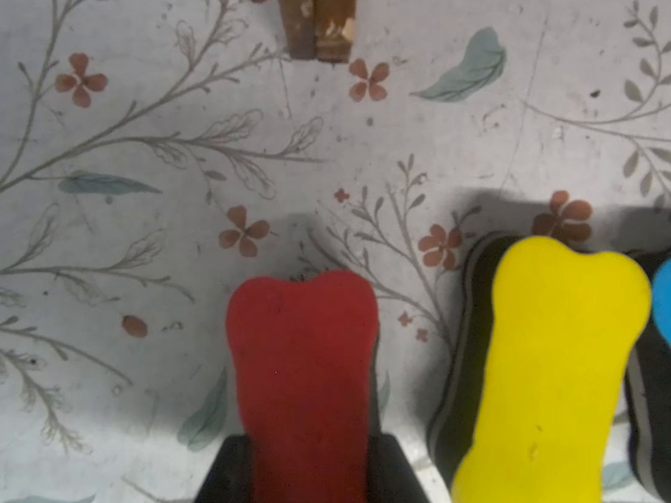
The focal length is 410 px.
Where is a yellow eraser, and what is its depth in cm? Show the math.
Location: (570, 302)
Edge pixels: (484, 376), (615, 406)
Size in the image = √((615 − 484)² + (406 − 376)²) = 134 px
True size ≈ 3.3 cm
Depth = focal length × true size / size in the image = 410 × 3.3 / 134 = 10.1 cm
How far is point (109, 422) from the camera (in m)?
0.124
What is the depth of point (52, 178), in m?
0.120
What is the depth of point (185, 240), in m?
0.121
